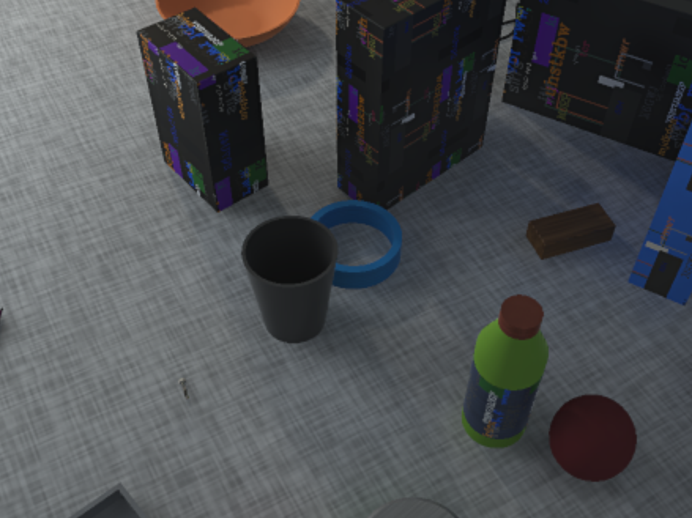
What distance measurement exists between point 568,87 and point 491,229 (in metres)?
0.195

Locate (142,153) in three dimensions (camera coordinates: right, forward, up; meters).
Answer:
(-0.208, 0.910, 0.108)

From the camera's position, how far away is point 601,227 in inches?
32.04

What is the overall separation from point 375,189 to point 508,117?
8.70 inches

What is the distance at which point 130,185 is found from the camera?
88.0cm

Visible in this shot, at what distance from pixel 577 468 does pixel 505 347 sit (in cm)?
11.7

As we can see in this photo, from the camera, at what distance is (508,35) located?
1.050 m

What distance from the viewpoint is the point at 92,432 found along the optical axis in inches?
27.43

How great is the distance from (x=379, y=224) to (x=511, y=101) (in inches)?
9.74

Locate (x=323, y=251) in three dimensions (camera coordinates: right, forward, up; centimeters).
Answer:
(-1.8, 73.1, 0.6)

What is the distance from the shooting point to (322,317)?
0.741 metres

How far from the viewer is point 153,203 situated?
863 millimetres

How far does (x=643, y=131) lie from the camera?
90.2 centimetres

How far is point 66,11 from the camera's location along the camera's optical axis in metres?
1.073

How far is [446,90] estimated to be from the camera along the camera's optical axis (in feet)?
2.641

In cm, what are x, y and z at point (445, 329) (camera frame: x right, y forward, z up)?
(8.9, 76.2, -6.3)
